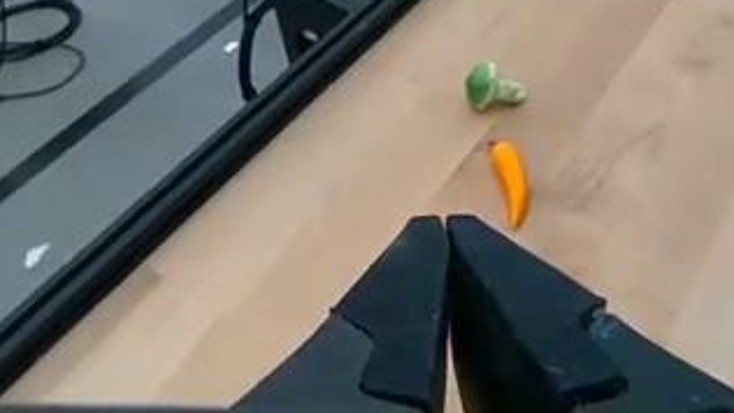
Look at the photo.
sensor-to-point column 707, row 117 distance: 44 cm
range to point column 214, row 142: 45 cm
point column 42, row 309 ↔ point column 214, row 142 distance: 13 cm
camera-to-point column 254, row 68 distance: 164 cm
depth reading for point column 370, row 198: 43 cm
